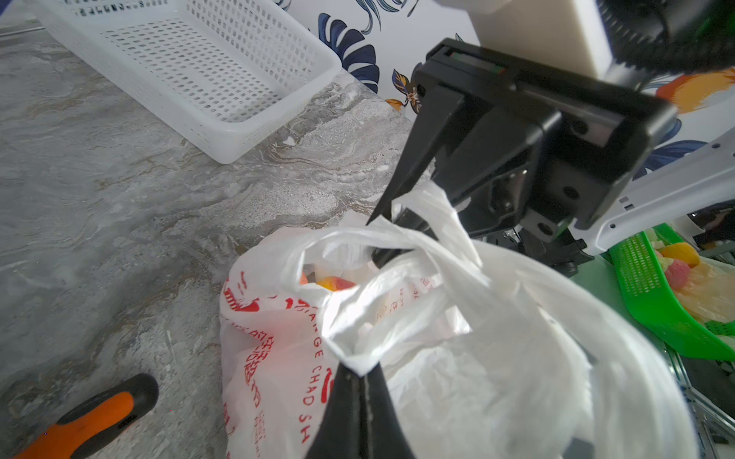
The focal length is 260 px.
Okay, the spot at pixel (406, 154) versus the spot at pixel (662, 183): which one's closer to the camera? spot at pixel (406, 154)
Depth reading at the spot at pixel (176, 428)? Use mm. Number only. 215
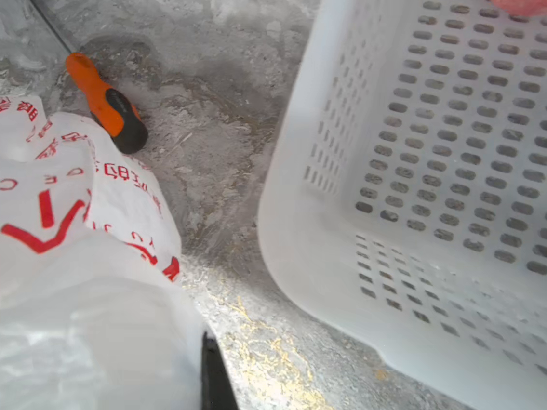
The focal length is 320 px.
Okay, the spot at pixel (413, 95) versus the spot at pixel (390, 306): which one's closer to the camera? spot at pixel (390, 306)
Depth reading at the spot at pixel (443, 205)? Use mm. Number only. 240
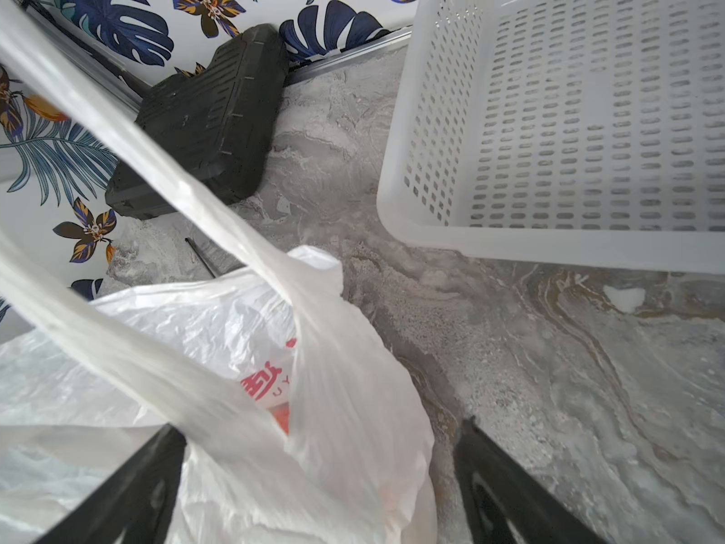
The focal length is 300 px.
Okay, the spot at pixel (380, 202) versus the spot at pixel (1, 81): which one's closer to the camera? spot at pixel (380, 202)
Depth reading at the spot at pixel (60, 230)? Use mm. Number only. 555
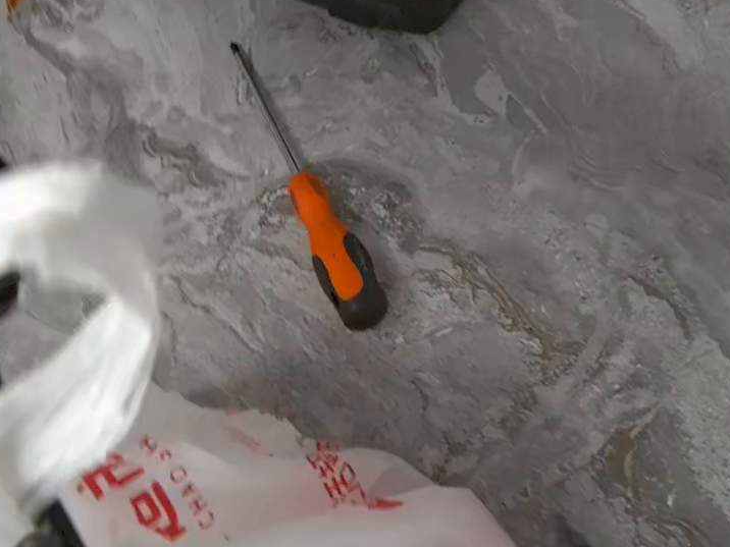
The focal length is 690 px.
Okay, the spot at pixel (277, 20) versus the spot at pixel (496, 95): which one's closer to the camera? spot at pixel (496, 95)
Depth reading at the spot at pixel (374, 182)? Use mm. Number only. 452
